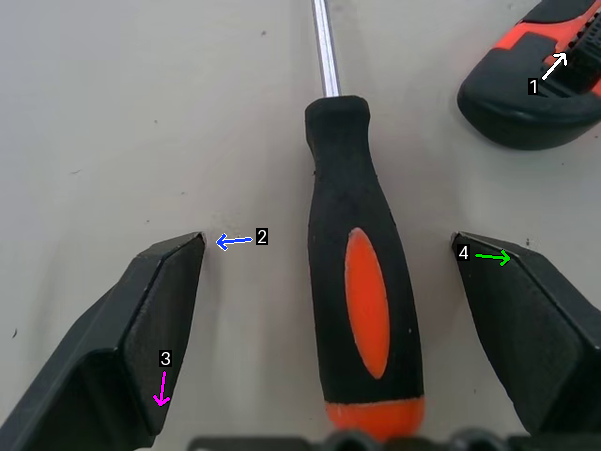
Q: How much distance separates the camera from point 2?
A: That's 0.108 metres.
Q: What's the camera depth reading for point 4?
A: It's 0.076 metres away.
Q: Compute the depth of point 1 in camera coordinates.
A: The depth is 0.101 metres.
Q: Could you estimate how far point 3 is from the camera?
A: Depth: 0.069 metres.
